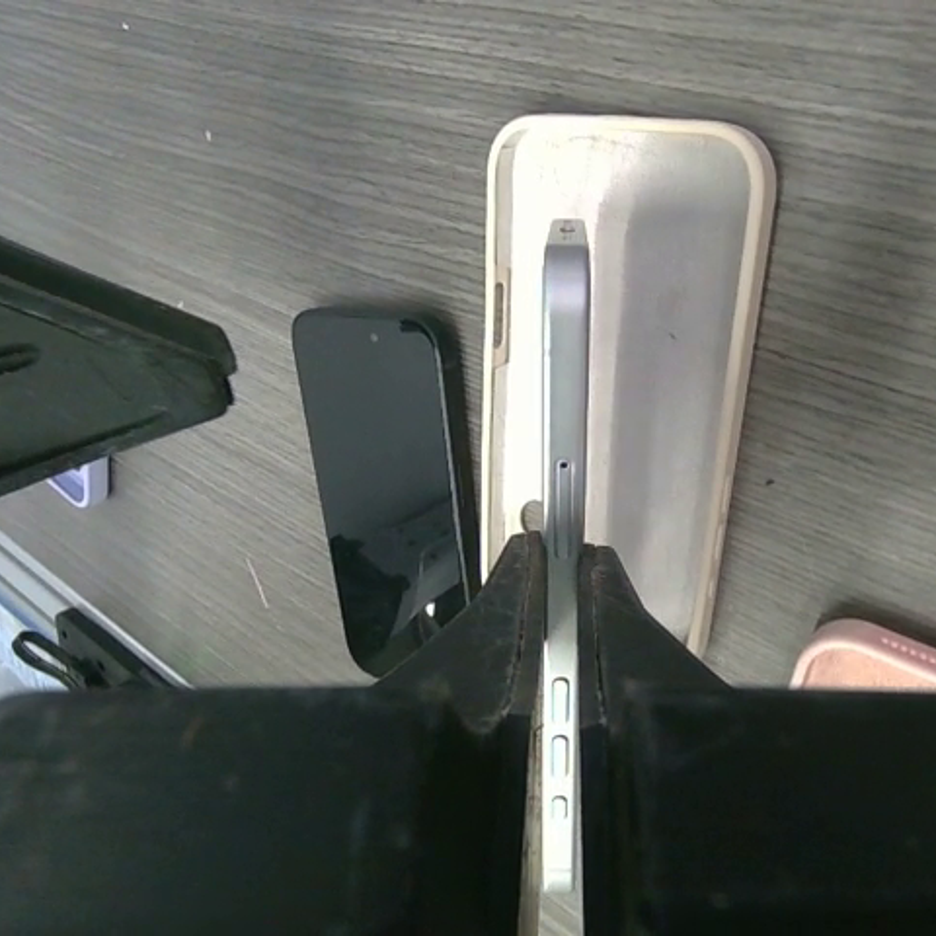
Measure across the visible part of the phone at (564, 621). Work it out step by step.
True size ~ 13.6 cm
Edge pixels: (564, 890), (566, 219)
Apparent size = sqrt((566 - 564)**2 + (890 - 219)**2) = 671 px
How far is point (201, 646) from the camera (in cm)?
39.6
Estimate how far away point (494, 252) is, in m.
0.21
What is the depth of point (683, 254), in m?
0.19
